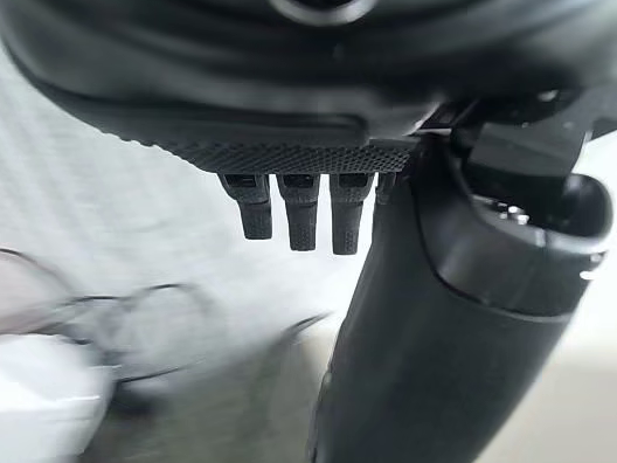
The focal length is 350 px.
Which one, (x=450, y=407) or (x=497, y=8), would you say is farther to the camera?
(x=450, y=407)

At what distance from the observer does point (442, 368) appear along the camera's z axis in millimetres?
65

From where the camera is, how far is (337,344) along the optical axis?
93 millimetres

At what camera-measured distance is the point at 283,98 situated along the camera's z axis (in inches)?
2.01

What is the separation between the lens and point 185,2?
0.04m

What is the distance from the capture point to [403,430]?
0.07 metres

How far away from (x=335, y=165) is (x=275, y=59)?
44 mm

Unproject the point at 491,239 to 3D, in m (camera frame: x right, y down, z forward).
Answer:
(0.028, 0.001, 0.052)

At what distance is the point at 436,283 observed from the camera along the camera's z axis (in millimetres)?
59

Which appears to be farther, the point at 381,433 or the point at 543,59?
the point at 381,433

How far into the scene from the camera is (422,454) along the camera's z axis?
0.08 meters

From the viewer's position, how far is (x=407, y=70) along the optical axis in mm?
46

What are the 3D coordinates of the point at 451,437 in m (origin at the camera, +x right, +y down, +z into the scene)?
(0.030, 0.043, 0.072)

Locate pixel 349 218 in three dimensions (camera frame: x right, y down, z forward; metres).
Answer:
(0.018, -0.006, 0.154)

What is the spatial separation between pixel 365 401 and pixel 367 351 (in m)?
0.01

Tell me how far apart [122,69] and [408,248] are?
0.05m

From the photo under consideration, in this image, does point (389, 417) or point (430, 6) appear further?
point (389, 417)

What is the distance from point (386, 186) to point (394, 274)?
0.05 meters

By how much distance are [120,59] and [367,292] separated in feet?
0.19

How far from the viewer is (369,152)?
0.253 feet
